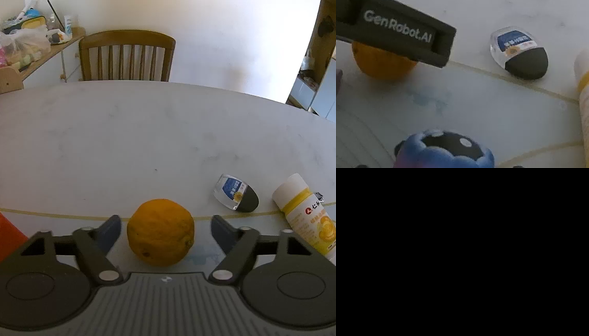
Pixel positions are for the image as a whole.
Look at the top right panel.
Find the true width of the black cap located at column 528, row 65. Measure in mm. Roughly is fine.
~22 millimeters
